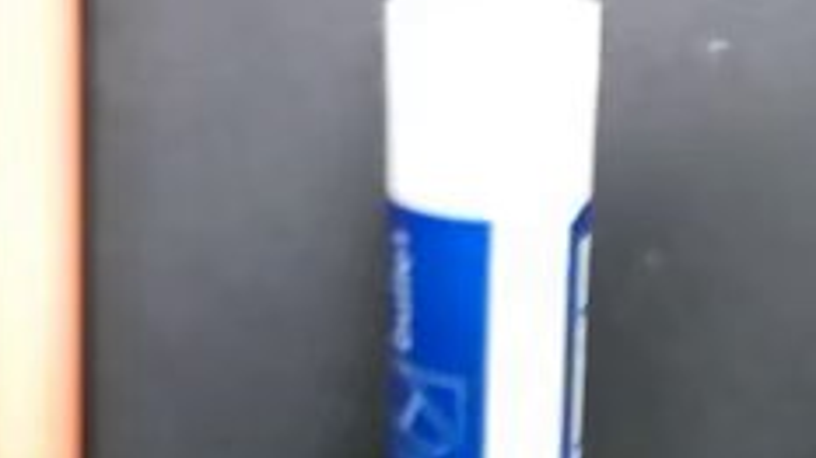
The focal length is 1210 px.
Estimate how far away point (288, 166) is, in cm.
11.9
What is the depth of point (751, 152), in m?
0.11
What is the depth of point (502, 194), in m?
0.10
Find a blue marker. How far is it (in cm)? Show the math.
Location: (488, 333)
Endpoints: (390, 438), (579, 438)
Apparent size = 579 - 390 = 189 px
Real size ≈ 1.6 cm
Depth = focal length × real size / apparent size = 1210 × 1.6 / 189 = 10.2 cm
